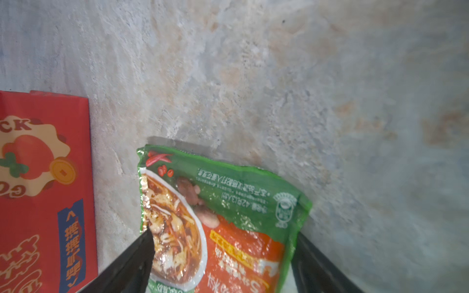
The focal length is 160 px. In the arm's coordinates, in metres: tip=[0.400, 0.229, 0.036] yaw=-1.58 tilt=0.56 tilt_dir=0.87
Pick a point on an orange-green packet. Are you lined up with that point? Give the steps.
Orange-green packet: at (223, 215)
Where the gripper would land: (220, 240)
Offset right in the image ≈ 0.004 m
Offset up in the image ≈ 0.017 m
Image right, in the arm's axes = (cos(yaw), sin(yaw)) = (cos(-1.58), sin(-1.58)) = (-0.009, -1.000)
Image up, in the arm's axes = (-sin(yaw), cos(yaw)) = (1.000, -0.009)
Move = offset right · image right + offset up · image up = 0.004 · (-0.009, -1.000) + 0.017 · (1.000, -0.009) = (0.017, -0.004) m
Target = tip + move = (0.400, 0.229) + (0.017, -0.004) = (0.417, 0.225) m
Length of the move = √(0.017² + (-0.004)²) = 0.017 m
Lined up (within 0.02 m)? 0.017 < 0.02, so yes
